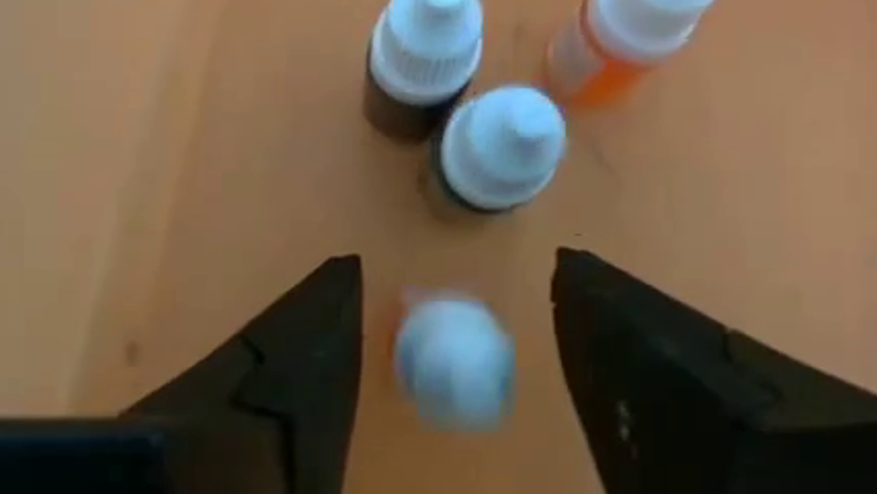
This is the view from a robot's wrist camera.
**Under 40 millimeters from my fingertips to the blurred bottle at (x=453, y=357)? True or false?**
true

